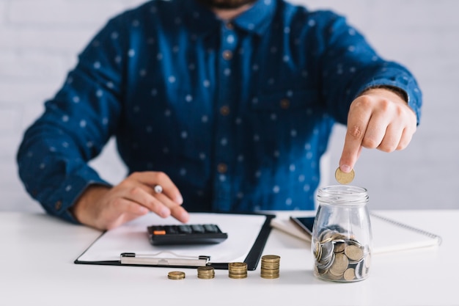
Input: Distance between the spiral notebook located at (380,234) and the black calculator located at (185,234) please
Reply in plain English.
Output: From the spiral notebook located at (380,234) to the black calculator located at (185,234) it is 0.9 feet.
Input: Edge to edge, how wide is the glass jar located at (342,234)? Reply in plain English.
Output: The real-world width of the glass jar located at (342,234) is close to 0.2 feet.
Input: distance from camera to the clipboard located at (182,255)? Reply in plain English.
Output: The depth of the clipboard located at (182,255) is 4.1 feet.
